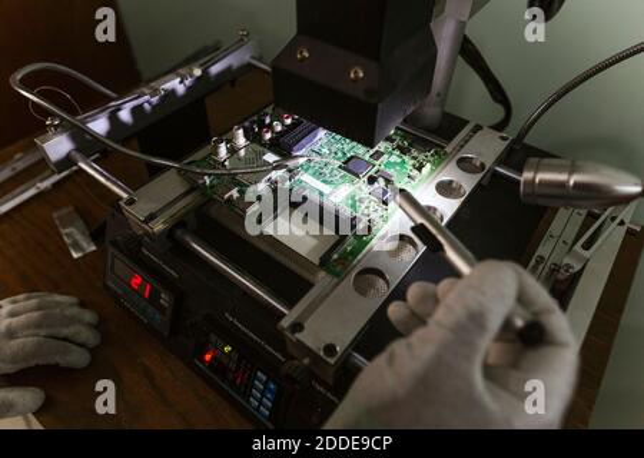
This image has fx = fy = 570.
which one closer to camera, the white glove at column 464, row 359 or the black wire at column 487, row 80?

the white glove

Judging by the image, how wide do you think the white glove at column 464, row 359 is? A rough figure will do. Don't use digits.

eight centimetres

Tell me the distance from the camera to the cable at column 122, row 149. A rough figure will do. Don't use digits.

fifty centimetres

